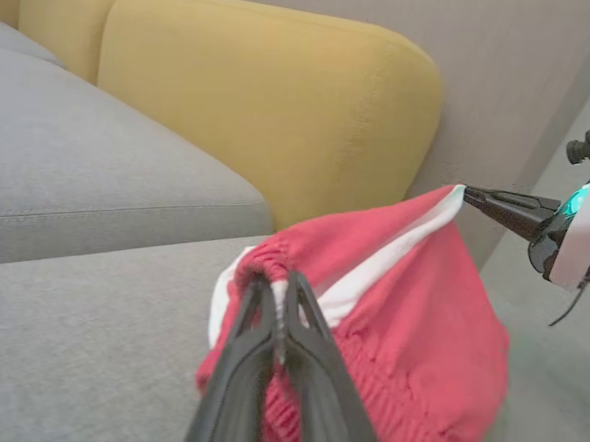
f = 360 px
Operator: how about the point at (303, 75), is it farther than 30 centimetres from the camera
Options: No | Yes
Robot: Yes
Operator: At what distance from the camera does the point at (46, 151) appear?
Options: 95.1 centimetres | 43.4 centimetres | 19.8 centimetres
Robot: 43.4 centimetres
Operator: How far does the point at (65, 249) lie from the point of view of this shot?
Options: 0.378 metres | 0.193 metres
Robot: 0.378 metres
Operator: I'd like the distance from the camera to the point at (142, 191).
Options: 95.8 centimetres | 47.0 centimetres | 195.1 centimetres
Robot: 47.0 centimetres
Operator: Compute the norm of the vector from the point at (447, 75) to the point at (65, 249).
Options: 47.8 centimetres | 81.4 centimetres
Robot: 81.4 centimetres
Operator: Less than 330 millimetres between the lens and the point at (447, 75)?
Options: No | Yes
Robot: No
